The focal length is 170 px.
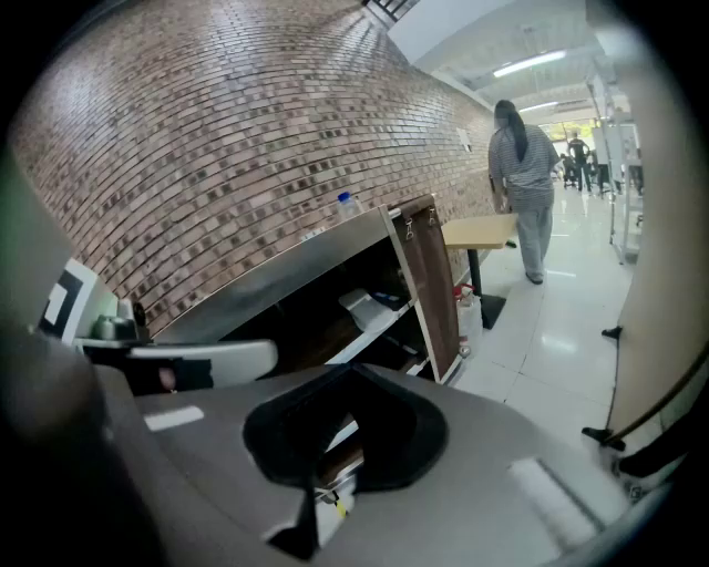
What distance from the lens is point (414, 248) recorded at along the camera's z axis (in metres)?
0.51

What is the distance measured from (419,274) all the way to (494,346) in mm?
999

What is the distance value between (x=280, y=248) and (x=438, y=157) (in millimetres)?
1677

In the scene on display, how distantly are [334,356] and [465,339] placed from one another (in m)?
0.88

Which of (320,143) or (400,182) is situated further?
(400,182)

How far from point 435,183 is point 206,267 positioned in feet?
5.83

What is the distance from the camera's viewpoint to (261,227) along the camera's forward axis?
708 mm

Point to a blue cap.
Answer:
(343,196)

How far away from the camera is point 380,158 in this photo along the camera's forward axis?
0.99 meters

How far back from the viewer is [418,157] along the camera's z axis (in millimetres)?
1183

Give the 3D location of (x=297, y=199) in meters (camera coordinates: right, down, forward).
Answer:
(-0.294, -0.416, 0.773)

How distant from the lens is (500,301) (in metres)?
1.22

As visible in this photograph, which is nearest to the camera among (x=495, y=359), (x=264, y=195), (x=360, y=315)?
(x=360, y=315)

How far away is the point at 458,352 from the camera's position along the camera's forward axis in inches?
33.27

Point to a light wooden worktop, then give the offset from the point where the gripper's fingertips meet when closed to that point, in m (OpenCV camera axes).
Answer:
(475, 230), offset (0.750, -0.370, 0.778)

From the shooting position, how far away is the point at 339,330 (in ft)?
1.75

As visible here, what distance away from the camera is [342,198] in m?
0.42

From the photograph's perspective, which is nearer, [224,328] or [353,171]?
[224,328]

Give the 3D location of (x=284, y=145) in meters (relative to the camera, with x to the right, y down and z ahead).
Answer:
(-0.371, -0.708, 0.688)
